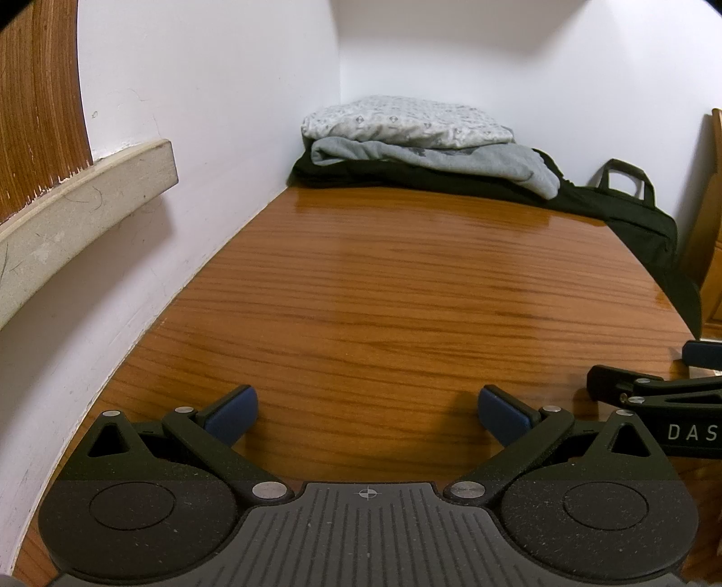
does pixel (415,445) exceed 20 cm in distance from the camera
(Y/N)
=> N
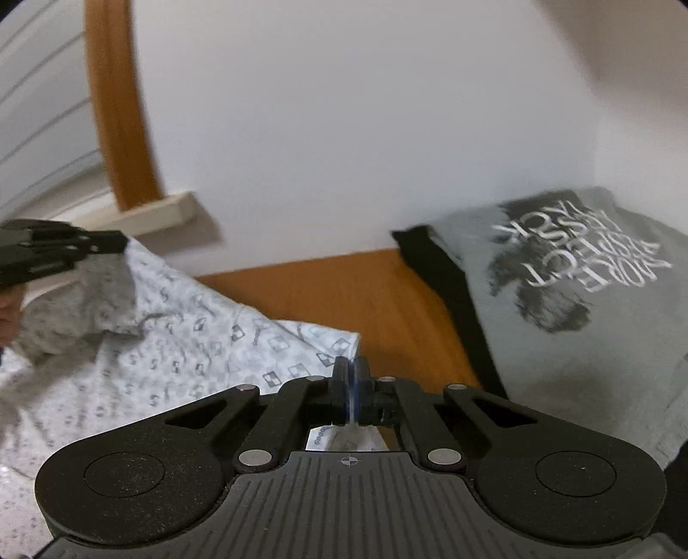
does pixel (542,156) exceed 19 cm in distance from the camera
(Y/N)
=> Y
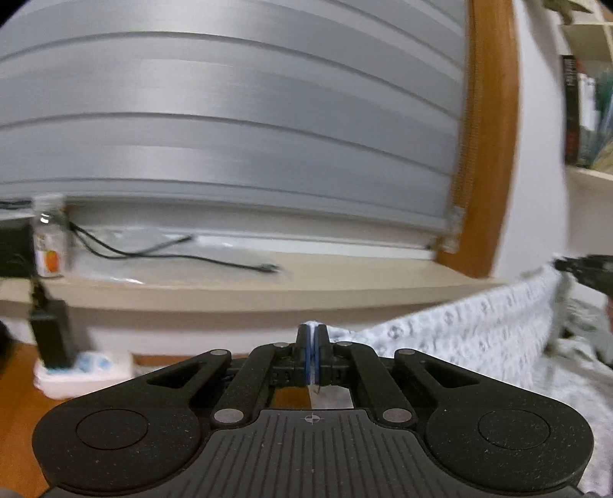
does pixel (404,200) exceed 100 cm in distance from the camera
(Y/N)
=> N
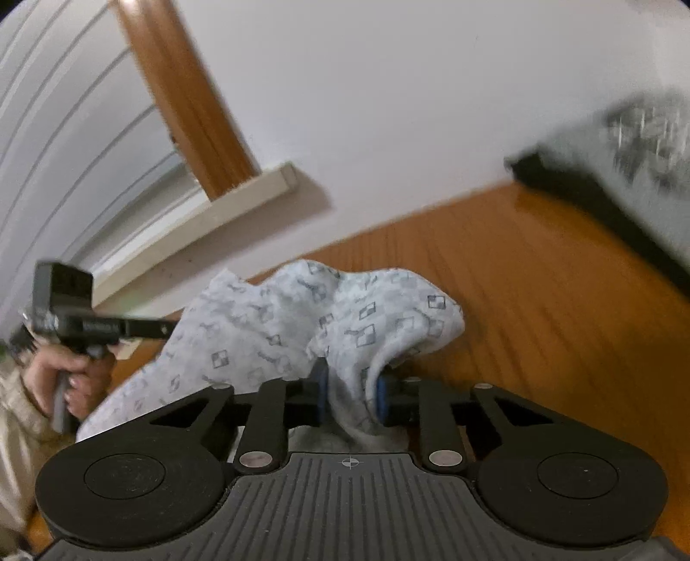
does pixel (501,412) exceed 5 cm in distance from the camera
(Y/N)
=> Y
